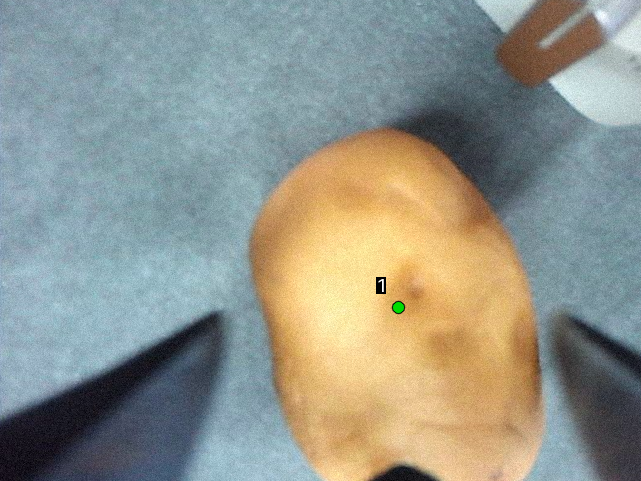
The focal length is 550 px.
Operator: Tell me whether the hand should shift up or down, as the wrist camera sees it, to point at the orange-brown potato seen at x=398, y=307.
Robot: Up.
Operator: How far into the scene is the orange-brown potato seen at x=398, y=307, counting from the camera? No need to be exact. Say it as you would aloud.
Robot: Four inches.
